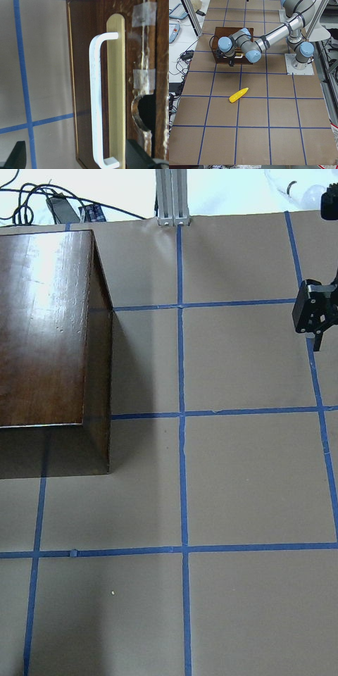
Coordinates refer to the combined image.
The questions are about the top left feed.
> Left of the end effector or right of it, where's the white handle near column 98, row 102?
Right.
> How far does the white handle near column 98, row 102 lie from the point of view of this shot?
Around 18.8 centimetres.
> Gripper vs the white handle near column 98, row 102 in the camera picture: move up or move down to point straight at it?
Up.
